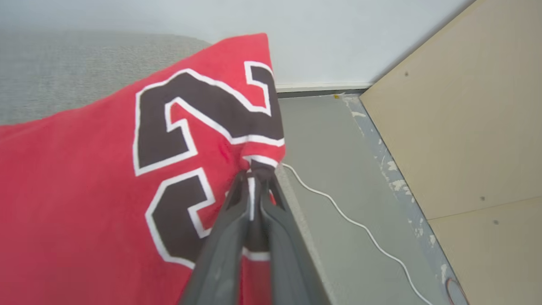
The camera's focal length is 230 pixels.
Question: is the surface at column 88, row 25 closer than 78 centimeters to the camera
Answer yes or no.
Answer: Yes.

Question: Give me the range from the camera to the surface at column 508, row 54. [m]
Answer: I'd estimate 0.555 meters.

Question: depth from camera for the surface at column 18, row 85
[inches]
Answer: Looks like 7.7 inches.

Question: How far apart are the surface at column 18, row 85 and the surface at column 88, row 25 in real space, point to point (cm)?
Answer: I get 22.0 centimeters.

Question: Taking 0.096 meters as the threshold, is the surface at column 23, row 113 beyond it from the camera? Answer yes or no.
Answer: Yes.

